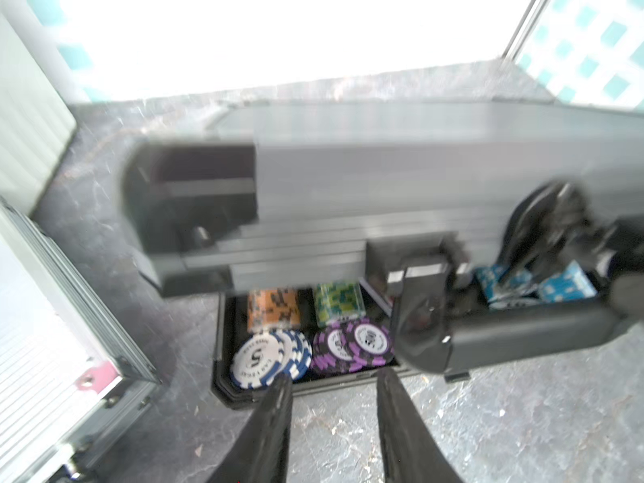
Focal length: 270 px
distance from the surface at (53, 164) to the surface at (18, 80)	0.077 metres
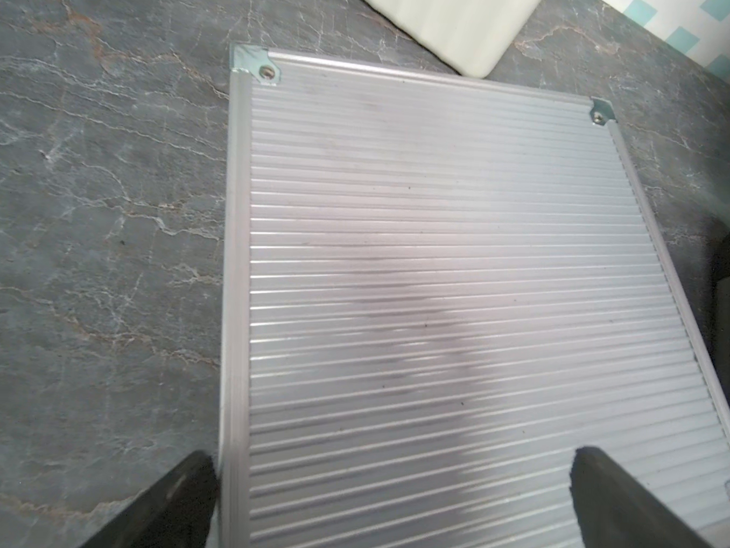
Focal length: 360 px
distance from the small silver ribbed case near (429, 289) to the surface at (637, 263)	0.152 metres
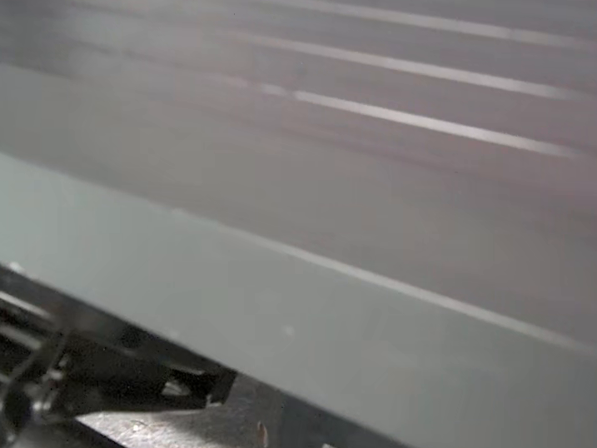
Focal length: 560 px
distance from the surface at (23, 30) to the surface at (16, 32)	0.001 metres
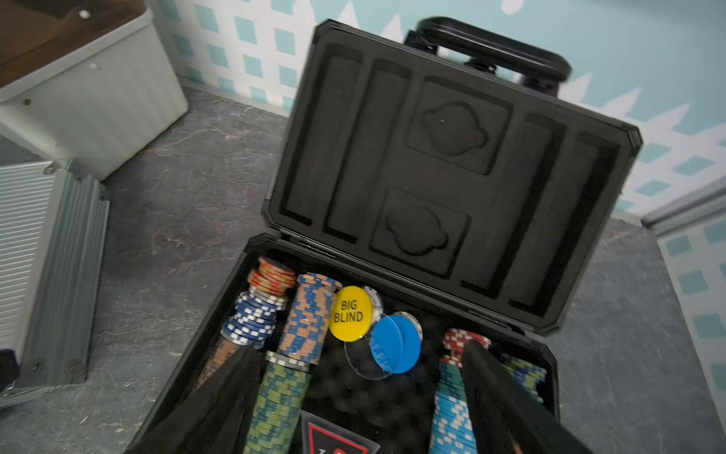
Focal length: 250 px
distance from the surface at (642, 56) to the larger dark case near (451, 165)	0.254 metres
